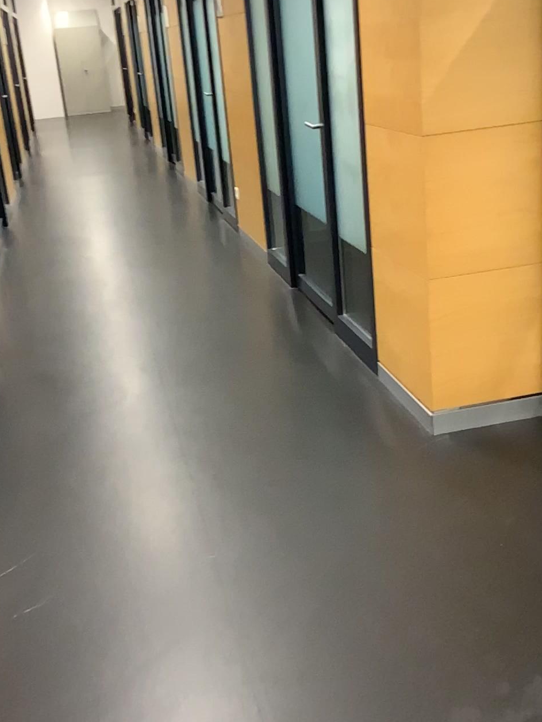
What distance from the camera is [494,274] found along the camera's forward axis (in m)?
3.22

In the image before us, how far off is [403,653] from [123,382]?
2160 millimetres

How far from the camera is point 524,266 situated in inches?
128

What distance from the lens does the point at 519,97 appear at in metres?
3.01

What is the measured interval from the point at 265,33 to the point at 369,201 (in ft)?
6.69

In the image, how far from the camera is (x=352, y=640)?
231 centimetres

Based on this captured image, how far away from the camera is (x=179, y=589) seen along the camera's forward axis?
2.58 meters

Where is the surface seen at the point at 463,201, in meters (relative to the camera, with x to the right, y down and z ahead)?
(0.66, -0.55, 3.10)

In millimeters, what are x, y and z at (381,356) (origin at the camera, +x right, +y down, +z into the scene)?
(440, -20, 3637)

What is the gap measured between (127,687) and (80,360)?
7.81 ft

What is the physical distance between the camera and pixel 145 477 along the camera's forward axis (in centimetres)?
323

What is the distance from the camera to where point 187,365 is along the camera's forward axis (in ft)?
13.8

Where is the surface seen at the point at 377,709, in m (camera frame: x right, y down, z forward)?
(0.24, 0.77, 2.08)

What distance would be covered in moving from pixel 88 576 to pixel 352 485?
0.90 metres

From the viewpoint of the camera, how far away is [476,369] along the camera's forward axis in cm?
333

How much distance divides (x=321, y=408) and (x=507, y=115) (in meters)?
1.34

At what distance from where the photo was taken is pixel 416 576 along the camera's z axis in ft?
8.36
